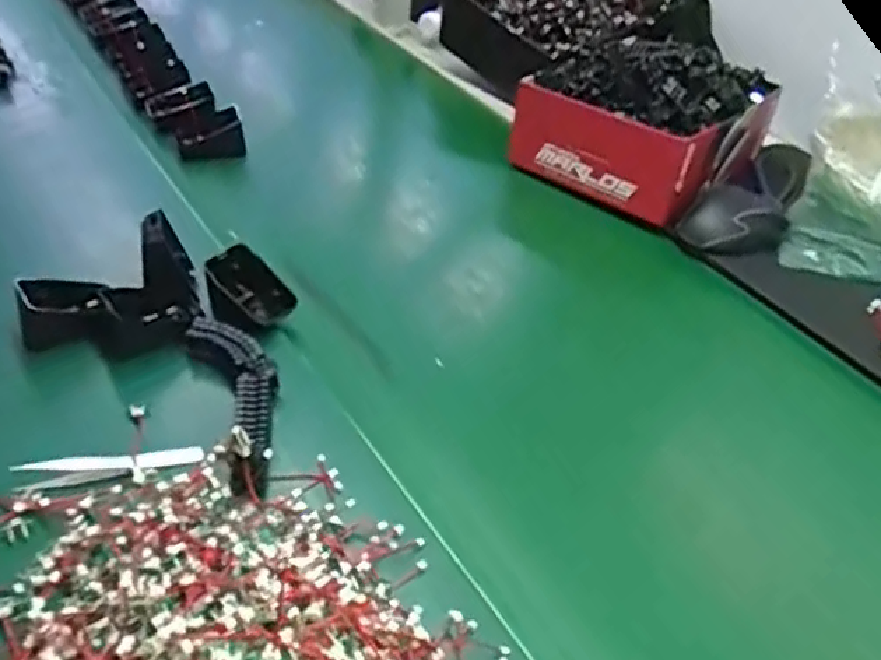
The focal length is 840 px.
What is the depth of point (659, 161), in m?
0.85
